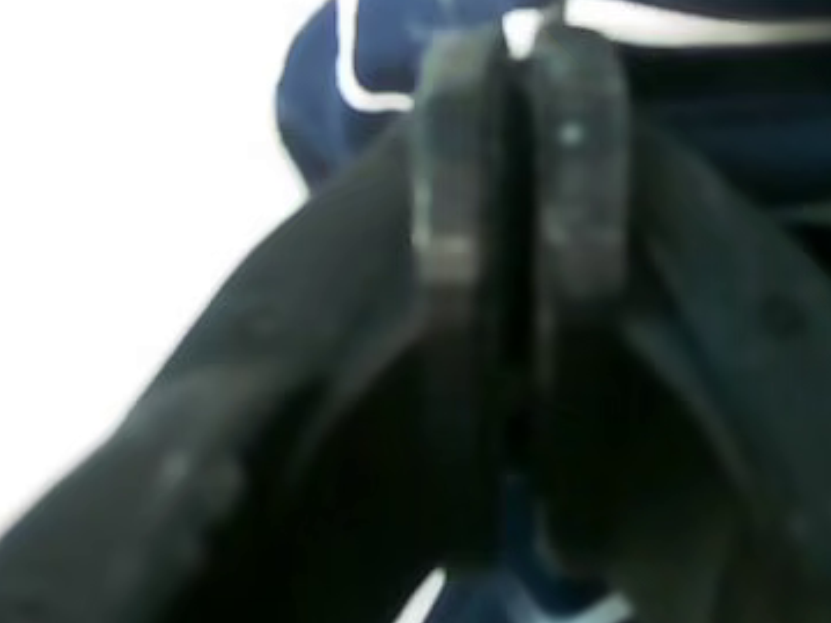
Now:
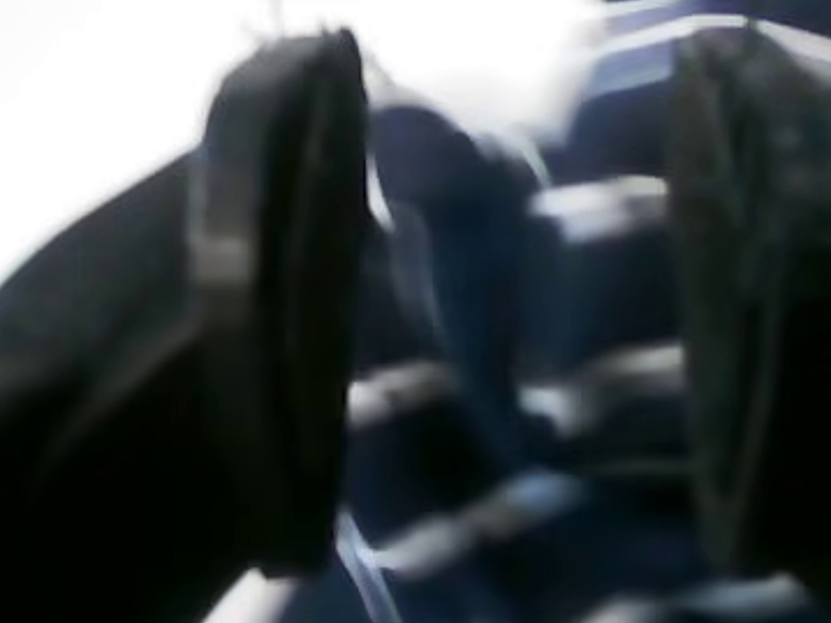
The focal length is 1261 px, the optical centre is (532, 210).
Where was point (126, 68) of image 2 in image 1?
[140, 27]
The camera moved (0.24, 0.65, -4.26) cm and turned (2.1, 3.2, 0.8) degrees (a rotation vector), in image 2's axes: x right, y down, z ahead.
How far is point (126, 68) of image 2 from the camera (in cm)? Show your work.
In image 1: (140, 27)
Lens distortion: small
Without the rotation = (140, 27) rotated by (-2.1, -3.2, -0.8) degrees = (61, 77)
Disparity in x = 61 - 126 = -65 px
Pixels from centre = 61 - 532 = -471 px
Depth = (focal length × move right - pixels from centre × move ahead) / disparity = (1261 × 0.24 - (-471) × (-4.26)) / (-65) = (302.64 - 2006.46) / (-65) = -1703.82 / (-65) = 26.2 cm
